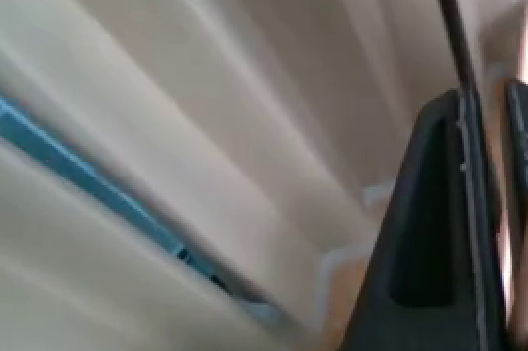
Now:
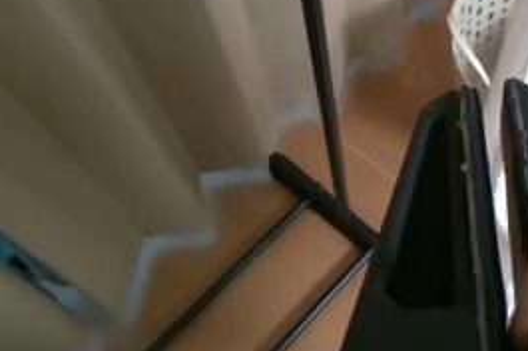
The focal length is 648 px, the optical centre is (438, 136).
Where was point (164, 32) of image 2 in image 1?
[319, 59]
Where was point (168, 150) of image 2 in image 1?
[332, 168]
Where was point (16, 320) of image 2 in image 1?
[222, 331]
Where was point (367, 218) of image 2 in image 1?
hidden
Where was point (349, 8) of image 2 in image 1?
[482, 14]
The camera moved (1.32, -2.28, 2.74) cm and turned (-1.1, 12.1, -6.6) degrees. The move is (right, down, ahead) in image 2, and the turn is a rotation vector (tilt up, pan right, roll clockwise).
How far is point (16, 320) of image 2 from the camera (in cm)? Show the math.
Match in image 1: (222, 331)
Lens distortion: small
Without the rotation = (222, 331) rotated by (1.1, -12.1, 6.6) degrees = (34, 300)
Disparity in y = 300 − 320 = -20 px
Pixels from centre = 300 − 136 = 164 px
Depth = (focal length × move down − pixels from centre × move ahead) / disparity = (648 × (-2.28) − 164 × 2.74) / (-20) = (-1477.44 − 449.36) / (-20) = -1926.8 / (-20) = 96.3 cm
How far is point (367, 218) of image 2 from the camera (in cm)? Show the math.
Match in image 1: hidden, so can't triangulate
Depth ≈ 123.5 cm
